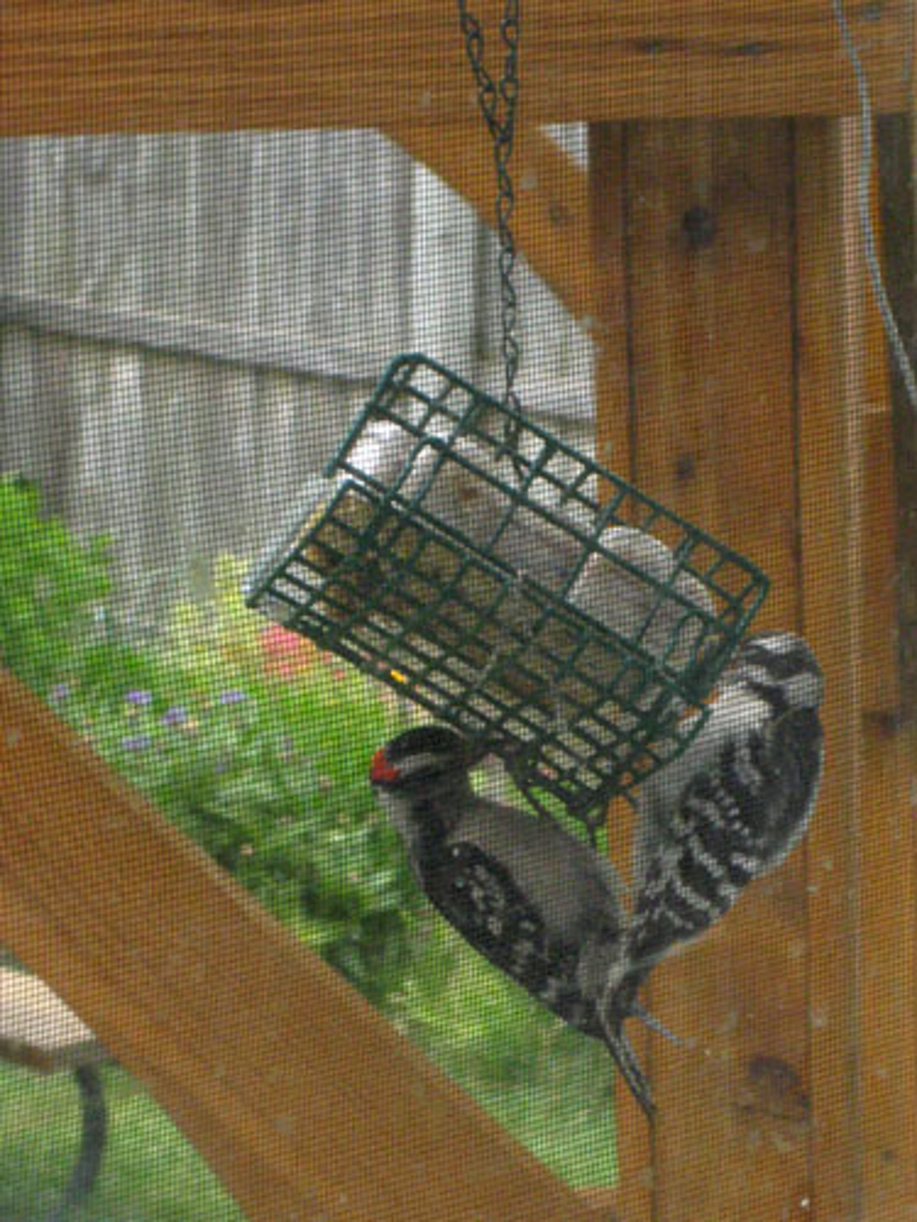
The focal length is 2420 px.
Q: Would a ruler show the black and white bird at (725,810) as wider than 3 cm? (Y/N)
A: Y
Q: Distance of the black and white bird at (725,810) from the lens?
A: 80.3 cm
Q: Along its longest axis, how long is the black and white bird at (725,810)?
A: 14.5 cm
